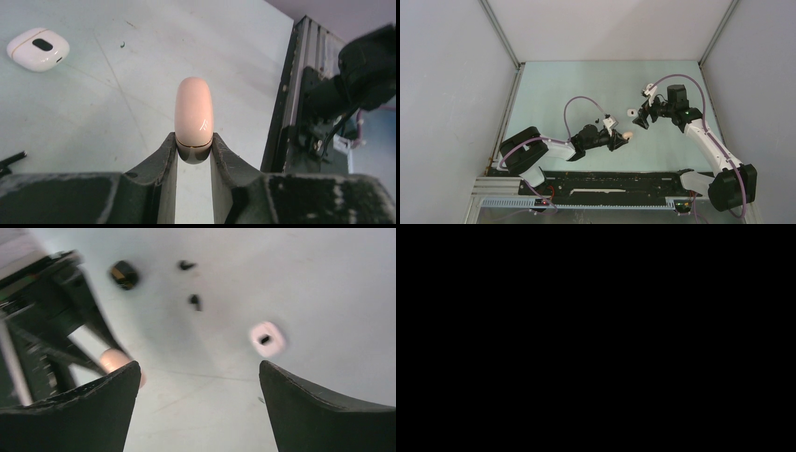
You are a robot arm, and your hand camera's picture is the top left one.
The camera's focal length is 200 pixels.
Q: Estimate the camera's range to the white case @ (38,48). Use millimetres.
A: ~214 millimetres
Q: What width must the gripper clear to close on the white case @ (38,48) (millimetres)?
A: ~51 millimetres
